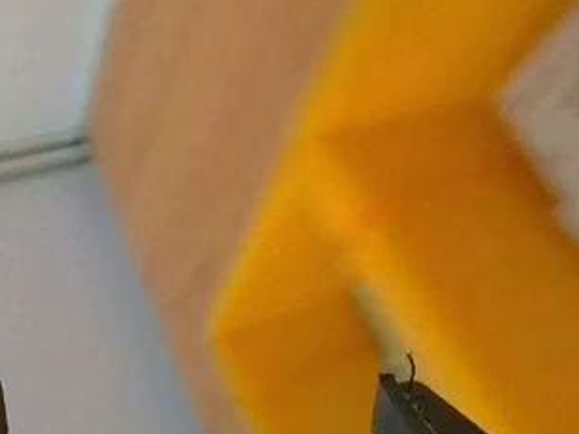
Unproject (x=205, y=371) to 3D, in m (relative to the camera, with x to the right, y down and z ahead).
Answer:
(-0.060, 0.107, 0.524)

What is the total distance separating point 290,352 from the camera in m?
0.294

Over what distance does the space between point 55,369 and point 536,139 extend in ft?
1.729

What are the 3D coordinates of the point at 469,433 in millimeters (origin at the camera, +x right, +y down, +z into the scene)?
(19, 23, 84)

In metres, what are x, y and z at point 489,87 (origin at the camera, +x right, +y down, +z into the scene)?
(0.054, -0.036, 0.208)

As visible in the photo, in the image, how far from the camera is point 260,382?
286mm

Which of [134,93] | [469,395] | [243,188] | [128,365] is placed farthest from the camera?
[128,365]

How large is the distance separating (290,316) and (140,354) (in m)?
0.399

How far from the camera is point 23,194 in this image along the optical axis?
2.265 feet

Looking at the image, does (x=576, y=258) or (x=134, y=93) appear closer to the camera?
(x=576, y=258)

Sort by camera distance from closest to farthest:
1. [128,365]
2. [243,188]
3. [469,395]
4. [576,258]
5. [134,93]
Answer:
[469,395] < [576,258] < [243,188] < [134,93] < [128,365]

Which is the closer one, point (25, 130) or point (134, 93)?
point (134, 93)

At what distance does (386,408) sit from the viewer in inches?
3.69

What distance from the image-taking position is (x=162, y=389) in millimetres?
657

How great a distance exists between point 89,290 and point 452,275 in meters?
0.539

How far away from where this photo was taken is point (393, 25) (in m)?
0.174

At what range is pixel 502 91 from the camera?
20.8 cm

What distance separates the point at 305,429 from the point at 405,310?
11.4 cm

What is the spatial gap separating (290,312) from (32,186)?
475 millimetres

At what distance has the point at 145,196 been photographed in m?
0.546

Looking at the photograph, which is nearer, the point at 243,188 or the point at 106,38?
the point at 243,188

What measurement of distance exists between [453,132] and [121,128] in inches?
15.52

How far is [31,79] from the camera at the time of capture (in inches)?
23.91
